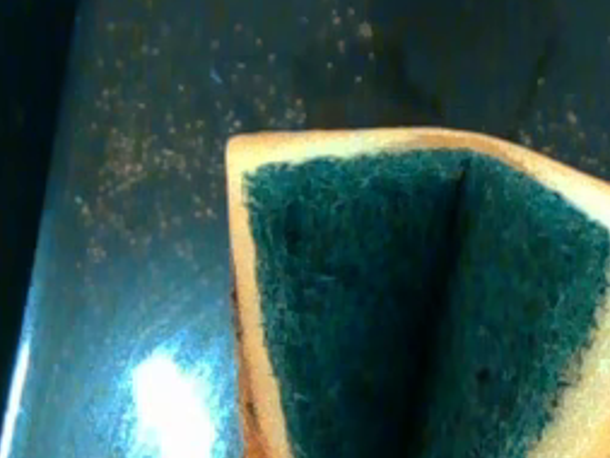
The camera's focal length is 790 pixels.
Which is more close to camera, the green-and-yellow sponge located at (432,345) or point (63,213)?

The green-and-yellow sponge located at (432,345)

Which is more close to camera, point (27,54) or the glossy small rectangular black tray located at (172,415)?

Point (27,54)

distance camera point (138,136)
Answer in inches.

About 8.6 in

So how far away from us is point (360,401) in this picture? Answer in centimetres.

About 8.2 cm

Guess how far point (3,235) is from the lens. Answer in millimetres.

About 207 mm

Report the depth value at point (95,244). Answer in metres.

About 0.224 m

